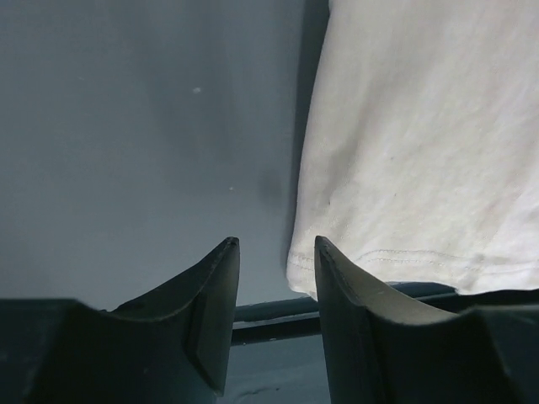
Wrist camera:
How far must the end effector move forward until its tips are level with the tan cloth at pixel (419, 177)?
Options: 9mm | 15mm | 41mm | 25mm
41mm
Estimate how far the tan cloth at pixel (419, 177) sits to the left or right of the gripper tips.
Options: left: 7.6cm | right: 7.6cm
right: 7.6cm
